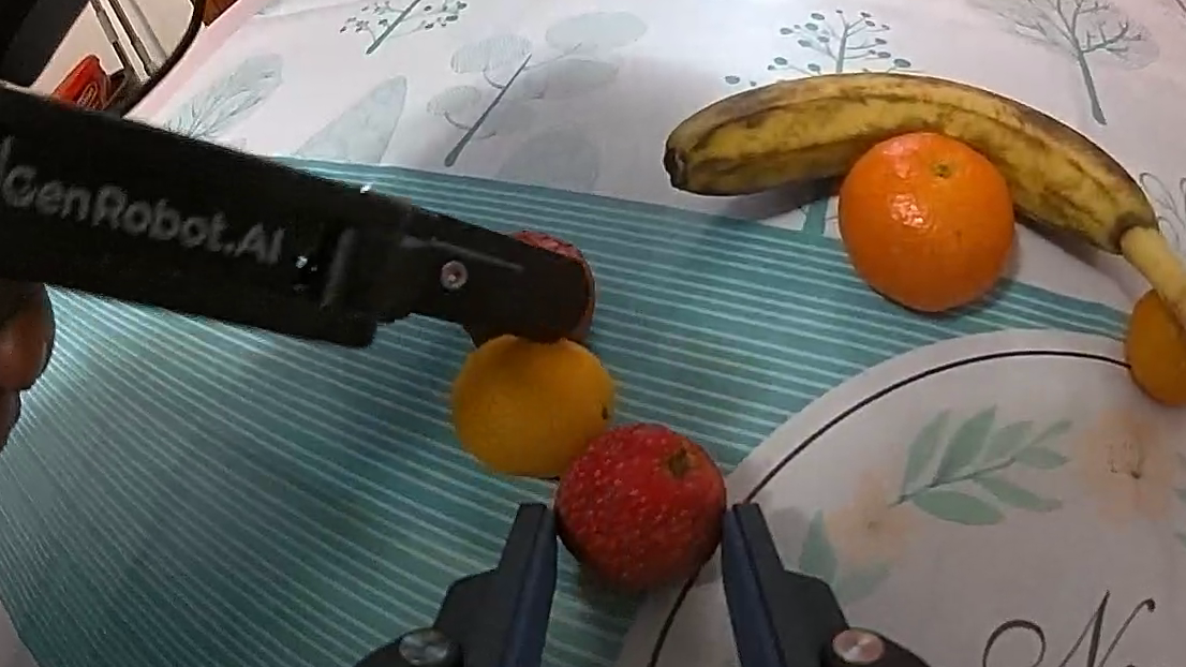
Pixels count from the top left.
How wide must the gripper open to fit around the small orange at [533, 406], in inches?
1.4 inches

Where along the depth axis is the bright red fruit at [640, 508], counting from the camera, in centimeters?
11.3 centimeters

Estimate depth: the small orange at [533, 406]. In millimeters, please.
136 millimeters

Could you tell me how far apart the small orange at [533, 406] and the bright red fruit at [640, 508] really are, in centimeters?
3.6 centimeters

